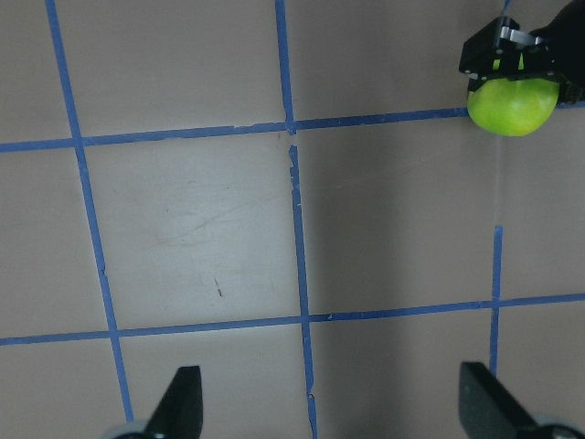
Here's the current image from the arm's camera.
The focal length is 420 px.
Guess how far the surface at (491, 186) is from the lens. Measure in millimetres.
roughly 494mm
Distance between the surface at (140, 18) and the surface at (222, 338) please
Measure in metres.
roughly 0.379m
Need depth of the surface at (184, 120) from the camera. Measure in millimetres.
roughly 469mm
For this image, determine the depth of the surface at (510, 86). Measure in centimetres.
roughly 40.2cm
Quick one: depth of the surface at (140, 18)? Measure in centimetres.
roughly 44.3cm
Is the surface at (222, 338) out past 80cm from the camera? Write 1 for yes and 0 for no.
0
